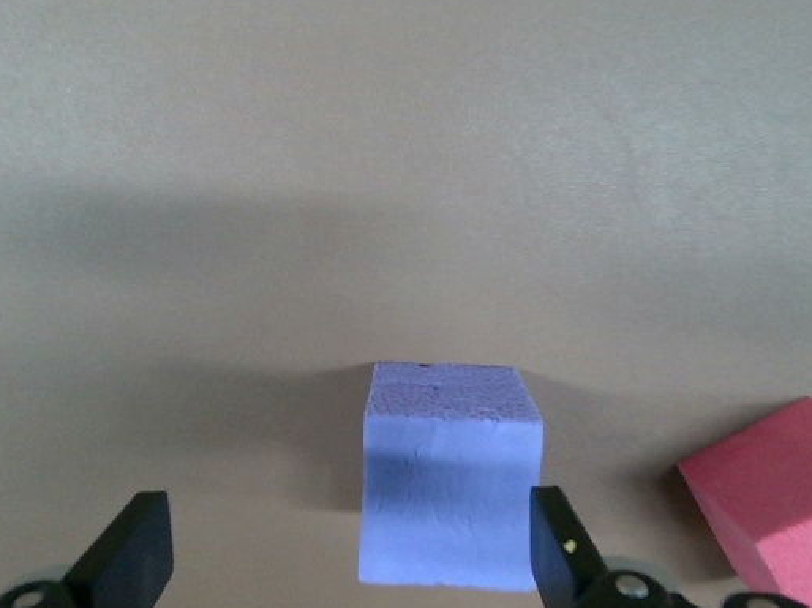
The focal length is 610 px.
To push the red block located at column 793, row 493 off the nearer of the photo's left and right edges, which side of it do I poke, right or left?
left

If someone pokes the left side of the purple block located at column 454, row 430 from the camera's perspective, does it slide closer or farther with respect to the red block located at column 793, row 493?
closer

